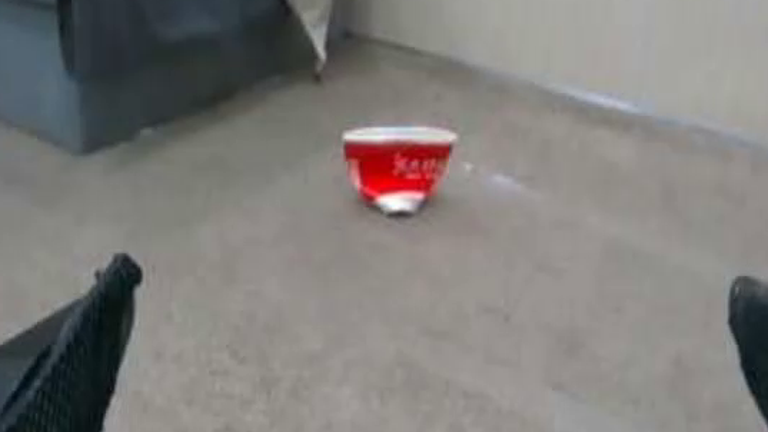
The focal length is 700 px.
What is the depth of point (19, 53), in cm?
102.2
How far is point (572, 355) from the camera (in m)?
0.731
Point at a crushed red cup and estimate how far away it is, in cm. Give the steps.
Position in the image: (396, 165)
Endpoints: (349, 170), (444, 170)
Size in the image = 444 − 349 = 95 px
Real size ≈ 12.8 cm
Distance from the camera = focal length × real size / size in the image = 700 × 12.8 / 95 = 94.3 cm
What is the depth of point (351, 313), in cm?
77.3
